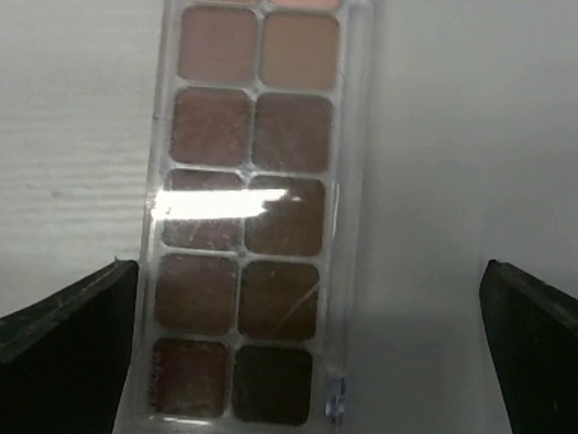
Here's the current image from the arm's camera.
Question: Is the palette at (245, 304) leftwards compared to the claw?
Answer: yes

